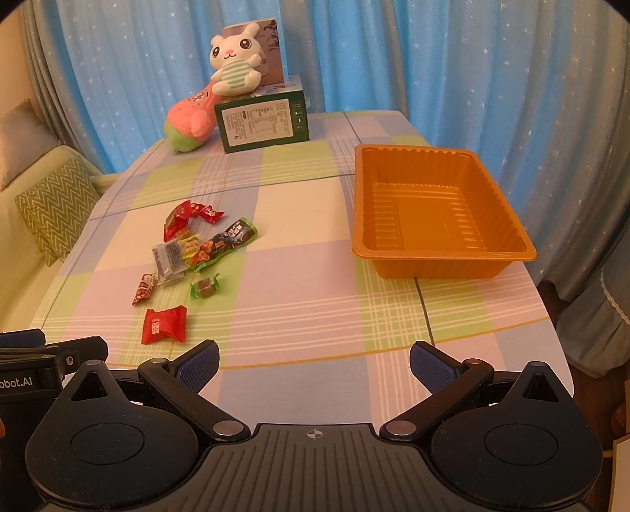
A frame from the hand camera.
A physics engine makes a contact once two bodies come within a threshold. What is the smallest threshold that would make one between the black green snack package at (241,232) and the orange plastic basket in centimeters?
14.2
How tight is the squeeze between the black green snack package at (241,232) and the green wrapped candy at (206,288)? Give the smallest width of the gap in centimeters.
2.3
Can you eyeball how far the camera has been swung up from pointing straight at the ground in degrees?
45
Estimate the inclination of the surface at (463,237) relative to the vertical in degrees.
88
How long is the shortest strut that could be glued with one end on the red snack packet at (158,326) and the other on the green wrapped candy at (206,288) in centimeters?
2.1
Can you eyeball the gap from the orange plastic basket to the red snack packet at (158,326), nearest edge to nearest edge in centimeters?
20.2
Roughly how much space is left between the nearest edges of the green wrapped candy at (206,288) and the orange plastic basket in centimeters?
16.8
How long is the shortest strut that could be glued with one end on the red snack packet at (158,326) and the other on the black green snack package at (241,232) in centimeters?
6.3
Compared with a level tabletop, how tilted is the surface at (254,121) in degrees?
87
